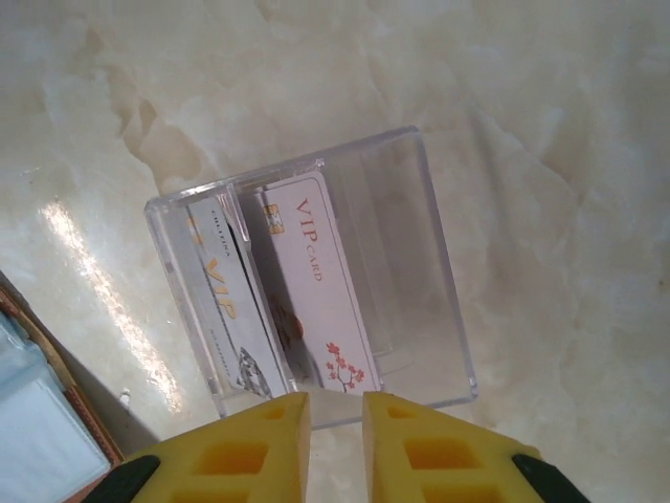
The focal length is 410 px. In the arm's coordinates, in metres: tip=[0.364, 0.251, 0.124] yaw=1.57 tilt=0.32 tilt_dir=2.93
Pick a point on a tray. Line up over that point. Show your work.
Tray: at (410, 247)
Spot straight below the gripper: (324, 323)
Error right in the picture ≈ 0.045 m
Error up in the picture ≈ 0.022 m
Picture right, in the arm's axes = (cos(yaw), sin(yaw)) = (cos(1.57), sin(1.57)) = (0.001, 1.000)
Picture up, in the arm's axes = (-sin(yaw), cos(yaw)) = (-1.000, 0.001)
Move = error right × picture right + error up × picture up = 0.045 × (0.001, 1.000) + 0.022 × (-1.000, 0.001) = (-0.022, 0.045) m
Goal = tip + move = (0.364, 0.251) + (-0.022, 0.045) = (0.342, 0.296) m
Length of the move = √((-0.022)² + 0.045²) = 0.050 m
Already lined up (within 0.02 m)? 0.050 ≥ 0.02, so no
